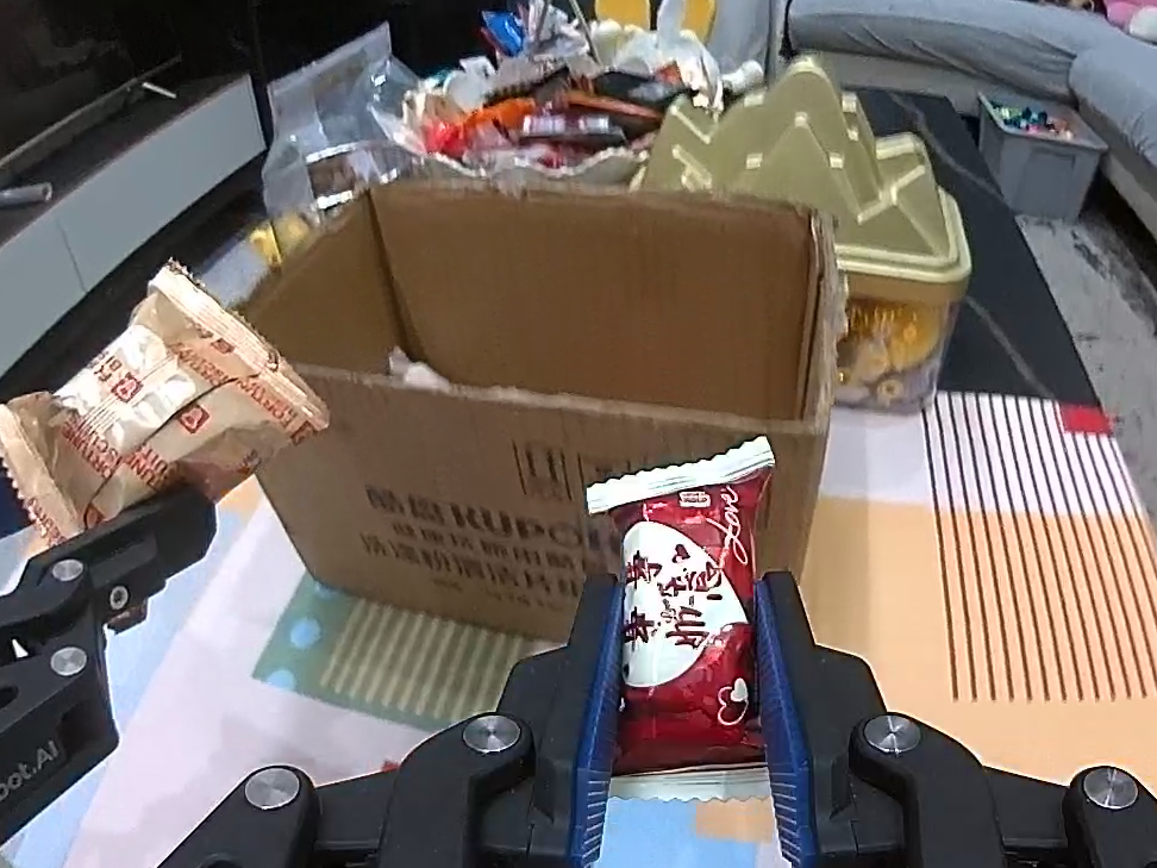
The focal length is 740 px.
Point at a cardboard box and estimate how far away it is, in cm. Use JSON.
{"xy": [607, 331], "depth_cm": 37.7}
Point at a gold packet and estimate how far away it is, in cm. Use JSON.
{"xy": [191, 400], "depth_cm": 13.9}
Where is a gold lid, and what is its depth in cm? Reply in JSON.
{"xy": [799, 143], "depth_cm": 37.1}
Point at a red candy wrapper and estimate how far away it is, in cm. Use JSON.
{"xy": [687, 519], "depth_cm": 12.0}
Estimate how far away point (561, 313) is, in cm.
37.5
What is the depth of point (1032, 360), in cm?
48.5
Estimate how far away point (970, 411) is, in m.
0.440
